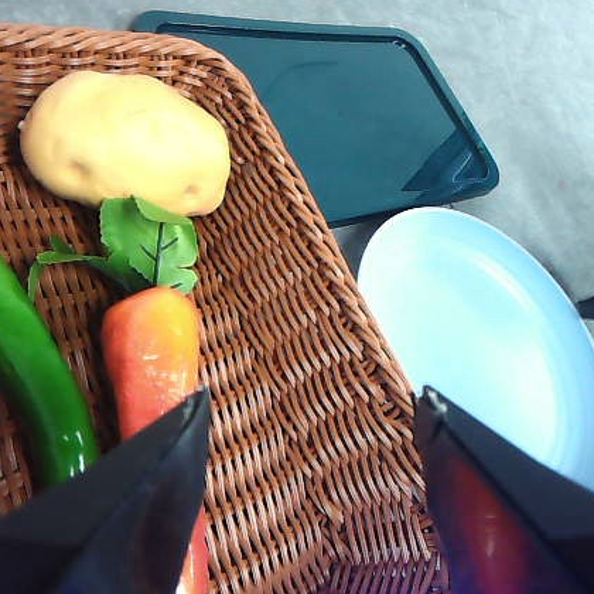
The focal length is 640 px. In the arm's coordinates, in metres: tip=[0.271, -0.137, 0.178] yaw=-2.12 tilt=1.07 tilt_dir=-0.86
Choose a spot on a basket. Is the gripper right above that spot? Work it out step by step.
Basket: pixel (311, 357)
Where the gripper would land: (108, 592)
Error right in the image ≈ 0.068 m
Error up in the image ≈ 0.100 m
Image right, in the arm's axes = (cos(yaw), sin(yaw)) = (cos(-2.12), sin(-2.12)) = (-0.522, -0.853)
Image up, in the arm's axes = (-sin(yaw), cos(yaw)) = (0.853, -0.522)
Move = error right * image right + error up * image up = 0.068 * (-0.522, -0.853) + 0.100 * (0.853, -0.522) = (0.050, -0.110) m
New position = tip + move = (0.271, -0.137) + (0.050, -0.110) = (0.321, -0.247) m
Length of the move = sqrt(0.050^2 + (-0.110)^2) = 0.121 m
Lined up (within 0.02 m)? 0.121 >= 0.02, so no
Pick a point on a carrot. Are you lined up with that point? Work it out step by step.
Carrot: pixel (152, 338)
Where the gripper would land: (108, 592)
Error right in the image ≈ -0.010 m, after correcting for the viewing angle (in raw pixels, the point is right of the landing spot)
Error up in the image ≈ 0.081 m
Image right, in the arm's axes = (cos(yaw), sin(yaw)) = (cos(-2.12), sin(-2.12)) = (-0.522, -0.853)
Image up, in the arm's axes = (-sin(yaw), cos(yaw)) = (0.853, -0.522)
Move = error right * image right + error up * image up = -0.010 * (-0.522, -0.853) + 0.081 * (0.853, -0.522) = (0.074, -0.034) m
New position = tip + move = (0.271, -0.137) + (0.074, -0.034) = (0.345, -0.171) m
Length of the move = sqrt(0.074^2 + (-0.034)^2) = 0.081 m
Lined up (within 0.02 m)? 0.081 >= 0.02, so no
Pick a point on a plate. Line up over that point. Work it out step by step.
Plate: pixel (478, 324)
Where the gripper would land: (108, 592)
Error right in the image ≈ 0.213 m
Error up in the image ≈ 0.179 m
Image right, in the arm's axes = (cos(yaw), sin(yaw)) = (cos(-2.12), sin(-2.12)) = (-0.522, -0.853)
Image up, in the arm's axes = (-sin(yaw), cos(yaw)) = (0.853, -0.522)
Move = error right * image right + error up * image up = 0.213 * (-0.522, -0.853) + 0.179 * (0.853, -0.522) = (0.042, -0.275) m
New position = tip + move = (0.271, -0.137) + (0.042, -0.275) = (0.313, -0.412) m
Length of the move = sqrt(0.042^2 + (-0.275)^2) = 0.278 m
Already lined up (within 0.02 m)? 0.278 >= 0.02, so no
